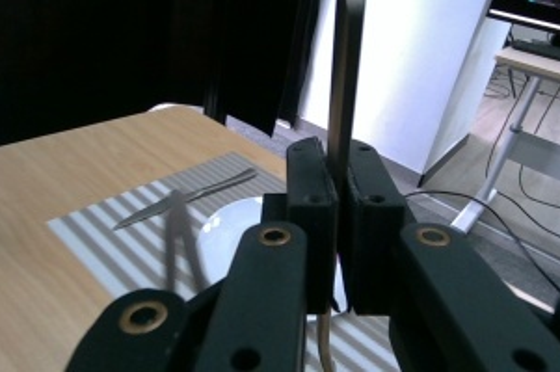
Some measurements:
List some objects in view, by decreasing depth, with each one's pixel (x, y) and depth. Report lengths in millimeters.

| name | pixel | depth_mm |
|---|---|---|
| black cable | [493, 90] | 3536 |
| silver knife | [162, 205] | 524 |
| white plate | [218, 240] | 474 |
| striped gray placemat | [125, 261] | 434 |

